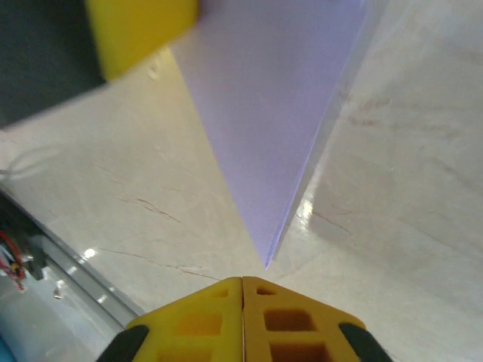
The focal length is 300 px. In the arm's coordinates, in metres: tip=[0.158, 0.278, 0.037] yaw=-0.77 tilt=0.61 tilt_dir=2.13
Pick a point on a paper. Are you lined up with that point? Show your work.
Paper: pixel (264, 113)
Spot straight below the gripper: (284, 251)
Gap right in the image ≈ -0.008 m
Gap up in the image ≈ 0.052 m
Image right, in the arm's axes = (cos(yaw), sin(yaw)) = (cos(-0.77), sin(-0.77)) = (0.718, -0.696)
Image up, in the arm's axes = (-sin(yaw), cos(yaw)) = (0.696, 0.718)
Move = gap right × image right + gap up × image up = -0.008 × (0.718, -0.696) + 0.052 × (0.696, 0.718) = (0.030, 0.043) m
Target = tip + move = (0.158, 0.278) + (0.030, 0.043) = (0.188, 0.321) m
Length of the move = √(0.030² + 0.043²) = 0.052 m
Lined up (within 0.02 m)? 0.052 ≥ 0.02, so no
